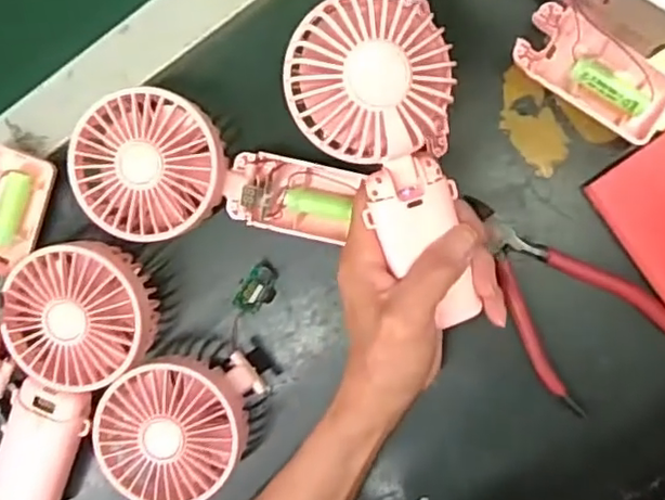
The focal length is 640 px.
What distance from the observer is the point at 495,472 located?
0.400 m

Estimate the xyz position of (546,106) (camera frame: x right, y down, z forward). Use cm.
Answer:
(13.1, -8.8, 38.5)

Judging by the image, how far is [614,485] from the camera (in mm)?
392

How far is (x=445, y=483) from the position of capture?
1.355ft

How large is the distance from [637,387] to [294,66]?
280mm

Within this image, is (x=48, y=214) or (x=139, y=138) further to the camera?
(x=48, y=214)

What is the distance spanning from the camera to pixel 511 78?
0.387 m

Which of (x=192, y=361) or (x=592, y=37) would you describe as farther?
(x=192, y=361)

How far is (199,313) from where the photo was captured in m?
0.431

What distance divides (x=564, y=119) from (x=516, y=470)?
0.220m

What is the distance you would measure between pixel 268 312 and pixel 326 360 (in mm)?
50

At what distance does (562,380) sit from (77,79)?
1.180ft

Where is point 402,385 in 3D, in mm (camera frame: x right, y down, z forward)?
(39, 74, 352)

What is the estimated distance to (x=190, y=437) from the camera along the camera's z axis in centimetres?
39.1

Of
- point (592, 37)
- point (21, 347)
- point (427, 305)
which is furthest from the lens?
point (21, 347)

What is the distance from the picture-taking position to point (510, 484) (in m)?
0.401

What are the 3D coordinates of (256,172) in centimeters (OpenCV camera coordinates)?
(-4.6, -4.7, 39.6)

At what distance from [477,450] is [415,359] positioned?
107mm

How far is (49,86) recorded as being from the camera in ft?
1.384

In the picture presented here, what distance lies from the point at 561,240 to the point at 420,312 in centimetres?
11.9

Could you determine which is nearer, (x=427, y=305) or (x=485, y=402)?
(x=427, y=305)

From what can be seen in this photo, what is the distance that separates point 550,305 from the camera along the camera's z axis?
0.394 metres

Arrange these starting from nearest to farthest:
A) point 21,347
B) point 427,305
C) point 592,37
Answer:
point 427,305 < point 592,37 < point 21,347
